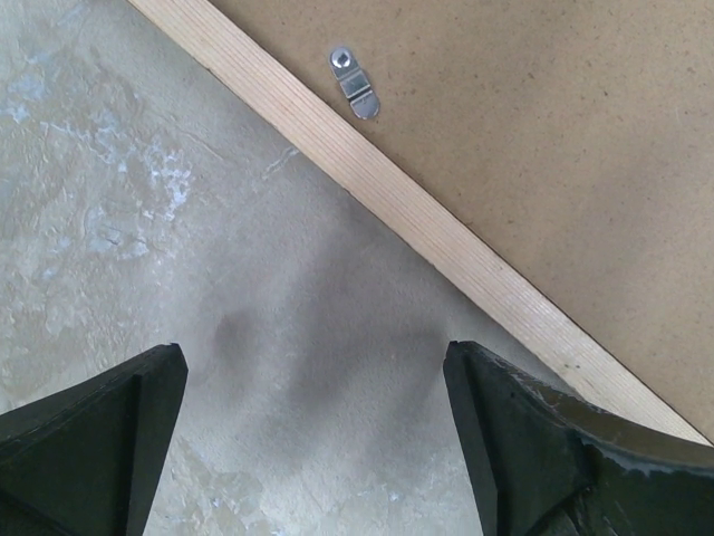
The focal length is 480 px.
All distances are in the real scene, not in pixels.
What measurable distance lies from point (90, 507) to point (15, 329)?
110 mm

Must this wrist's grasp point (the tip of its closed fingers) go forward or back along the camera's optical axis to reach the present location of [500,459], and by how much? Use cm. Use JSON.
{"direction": "back", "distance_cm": 3.7}

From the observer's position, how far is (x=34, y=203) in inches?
6.42

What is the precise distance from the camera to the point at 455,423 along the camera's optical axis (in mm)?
165

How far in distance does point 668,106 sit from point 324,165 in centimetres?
9.9

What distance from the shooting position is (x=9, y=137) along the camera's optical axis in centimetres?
16.0

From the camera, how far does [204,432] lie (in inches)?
6.75

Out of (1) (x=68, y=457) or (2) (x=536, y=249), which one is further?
(2) (x=536, y=249)

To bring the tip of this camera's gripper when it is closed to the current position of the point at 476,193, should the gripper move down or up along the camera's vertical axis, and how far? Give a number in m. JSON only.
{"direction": "up", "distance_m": 0.049}

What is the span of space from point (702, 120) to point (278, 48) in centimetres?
12.4

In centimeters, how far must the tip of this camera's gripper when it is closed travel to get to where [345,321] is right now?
1.9

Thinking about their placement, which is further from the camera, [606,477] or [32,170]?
[32,170]

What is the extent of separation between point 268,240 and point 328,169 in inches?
1.40

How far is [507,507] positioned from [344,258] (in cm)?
8.6

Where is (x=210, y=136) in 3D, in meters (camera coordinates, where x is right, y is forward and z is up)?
(-0.048, 0.156, 0.043)

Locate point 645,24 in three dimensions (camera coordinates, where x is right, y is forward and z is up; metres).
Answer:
(0.081, 0.136, 0.068)

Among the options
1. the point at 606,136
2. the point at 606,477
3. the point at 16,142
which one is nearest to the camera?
the point at 606,477

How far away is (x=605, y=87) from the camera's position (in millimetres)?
139

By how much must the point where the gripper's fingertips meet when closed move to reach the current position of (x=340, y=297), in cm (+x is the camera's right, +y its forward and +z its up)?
(0.7, 1.3, 1.7)

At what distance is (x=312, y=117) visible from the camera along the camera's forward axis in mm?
137

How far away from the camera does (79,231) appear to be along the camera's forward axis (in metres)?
0.164

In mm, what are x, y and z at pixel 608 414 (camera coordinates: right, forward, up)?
(47, 91, -28)

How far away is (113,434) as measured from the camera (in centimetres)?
10.1

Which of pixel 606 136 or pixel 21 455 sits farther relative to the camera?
pixel 606 136

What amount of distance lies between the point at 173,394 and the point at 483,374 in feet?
0.287

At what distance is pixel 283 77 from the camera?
0.443ft

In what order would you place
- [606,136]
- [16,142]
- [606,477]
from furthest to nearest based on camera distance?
[16,142], [606,136], [606,477]
